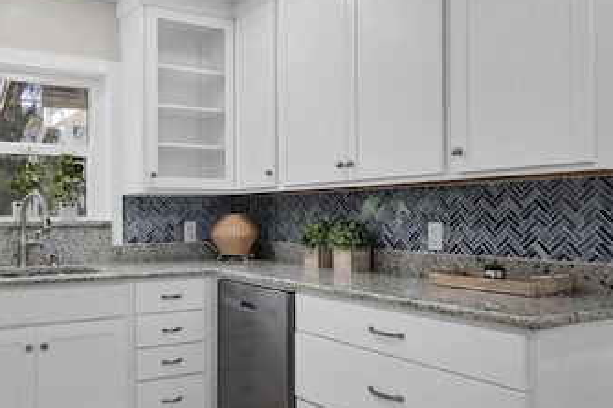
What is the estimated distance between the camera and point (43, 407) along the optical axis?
8.47 ft

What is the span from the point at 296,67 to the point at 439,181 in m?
1.03

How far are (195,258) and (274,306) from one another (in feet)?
3.75

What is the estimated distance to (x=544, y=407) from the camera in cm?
182

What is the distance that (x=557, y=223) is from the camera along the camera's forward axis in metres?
2.49

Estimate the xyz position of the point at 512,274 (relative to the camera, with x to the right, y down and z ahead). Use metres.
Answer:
(0.79, 0.28, 2.58)

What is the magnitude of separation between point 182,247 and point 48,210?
0.83 meters

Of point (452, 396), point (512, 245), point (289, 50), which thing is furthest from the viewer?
point (289, 50)

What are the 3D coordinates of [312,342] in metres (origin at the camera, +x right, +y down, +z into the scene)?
(0.02, 0.57, 2.54)

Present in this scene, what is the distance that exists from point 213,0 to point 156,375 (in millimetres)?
2111

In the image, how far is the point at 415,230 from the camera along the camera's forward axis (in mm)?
3008

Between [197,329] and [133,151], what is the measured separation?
1.06 meters

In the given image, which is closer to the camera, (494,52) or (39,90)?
(494,52)

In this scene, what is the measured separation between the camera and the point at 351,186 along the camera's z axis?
114 inches

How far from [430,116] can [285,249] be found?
1504 mm

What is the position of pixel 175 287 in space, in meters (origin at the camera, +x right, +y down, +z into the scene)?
(-0.66, 0.42, 3.02)

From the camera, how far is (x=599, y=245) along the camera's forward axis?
234cm

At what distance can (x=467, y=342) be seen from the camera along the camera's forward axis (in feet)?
6.45

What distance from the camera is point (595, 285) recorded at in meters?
2.33

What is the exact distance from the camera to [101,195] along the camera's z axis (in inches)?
136

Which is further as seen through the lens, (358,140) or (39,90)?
(39,90)

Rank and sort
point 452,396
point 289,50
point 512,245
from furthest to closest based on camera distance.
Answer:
point 289,50, point 512,245, point 452,396

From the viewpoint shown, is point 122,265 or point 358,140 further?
point 122,265
